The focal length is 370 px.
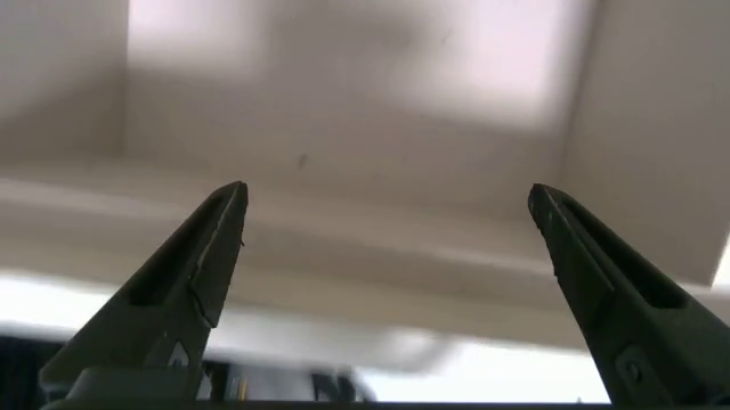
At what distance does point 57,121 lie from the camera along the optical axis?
0.223m

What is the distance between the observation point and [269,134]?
284 mm

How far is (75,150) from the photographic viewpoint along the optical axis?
23.8cm

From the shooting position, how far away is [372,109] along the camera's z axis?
0.914ft

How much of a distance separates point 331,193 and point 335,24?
122 millimetres

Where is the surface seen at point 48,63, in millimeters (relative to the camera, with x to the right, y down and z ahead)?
(-177, -80, 211)

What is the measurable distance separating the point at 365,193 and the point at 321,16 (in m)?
0.131

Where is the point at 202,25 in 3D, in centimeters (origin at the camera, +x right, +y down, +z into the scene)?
(-11.3, -12.6, 26.4)

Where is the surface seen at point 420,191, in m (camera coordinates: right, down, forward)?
(0.045, -0.009, 0.292)

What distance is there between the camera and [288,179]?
0.291 meters

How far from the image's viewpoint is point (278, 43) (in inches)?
10.51

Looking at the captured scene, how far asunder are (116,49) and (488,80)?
263 mm

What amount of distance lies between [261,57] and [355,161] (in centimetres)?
10.1

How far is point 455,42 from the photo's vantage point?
0.872 feet

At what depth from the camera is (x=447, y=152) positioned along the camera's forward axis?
0.936ft

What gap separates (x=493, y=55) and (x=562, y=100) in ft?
0.204

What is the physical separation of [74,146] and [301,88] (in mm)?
151

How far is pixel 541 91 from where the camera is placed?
27.3cm
